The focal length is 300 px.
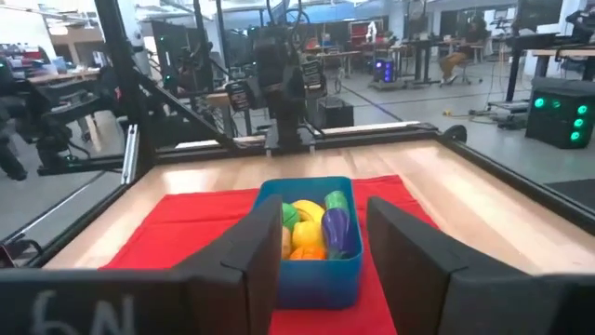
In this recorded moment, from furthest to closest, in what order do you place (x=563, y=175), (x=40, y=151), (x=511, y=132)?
(x=511, y=132), (x=563, y=175), (x=40, y=151)

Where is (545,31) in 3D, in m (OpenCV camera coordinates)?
(2.816, -1.521, 3.360)

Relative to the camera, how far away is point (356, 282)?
0.28m

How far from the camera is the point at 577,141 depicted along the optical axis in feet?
8.54

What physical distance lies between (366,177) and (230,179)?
0.922 feet

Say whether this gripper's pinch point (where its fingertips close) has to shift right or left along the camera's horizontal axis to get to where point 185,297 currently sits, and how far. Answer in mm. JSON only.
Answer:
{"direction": "left", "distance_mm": 24}

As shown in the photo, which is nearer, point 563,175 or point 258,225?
point 258,225

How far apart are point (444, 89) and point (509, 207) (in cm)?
475.1

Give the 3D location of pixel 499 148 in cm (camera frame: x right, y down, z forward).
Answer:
(191.1, -16.2, 279.9)

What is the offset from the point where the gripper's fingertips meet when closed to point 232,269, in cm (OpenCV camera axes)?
(-2.3, 0.2, -4.9)

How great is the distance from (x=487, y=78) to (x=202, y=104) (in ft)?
14.50

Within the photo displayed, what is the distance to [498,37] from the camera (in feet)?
14.11

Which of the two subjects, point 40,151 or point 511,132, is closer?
point 40,151

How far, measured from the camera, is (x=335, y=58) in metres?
4.55

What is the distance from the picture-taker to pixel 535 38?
128.94 inches

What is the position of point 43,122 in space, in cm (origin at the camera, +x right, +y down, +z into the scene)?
(-58.6, -10.0, 68.6)

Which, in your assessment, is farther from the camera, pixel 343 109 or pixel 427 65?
pixel 427 65

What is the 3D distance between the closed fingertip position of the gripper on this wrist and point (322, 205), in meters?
0.34

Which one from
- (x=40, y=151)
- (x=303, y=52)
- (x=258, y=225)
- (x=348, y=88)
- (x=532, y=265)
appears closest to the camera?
(x=258, y=225)

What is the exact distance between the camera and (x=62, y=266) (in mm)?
404

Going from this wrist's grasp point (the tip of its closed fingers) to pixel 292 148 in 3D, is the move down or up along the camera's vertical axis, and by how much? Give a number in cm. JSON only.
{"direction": "up", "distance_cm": 6.1}

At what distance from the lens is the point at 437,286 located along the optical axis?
0.06 meters

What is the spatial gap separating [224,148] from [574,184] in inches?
96.53

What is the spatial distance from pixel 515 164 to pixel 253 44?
8.715ft

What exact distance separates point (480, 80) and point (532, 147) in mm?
2280

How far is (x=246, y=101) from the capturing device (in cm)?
58.3

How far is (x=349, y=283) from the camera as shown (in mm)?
278
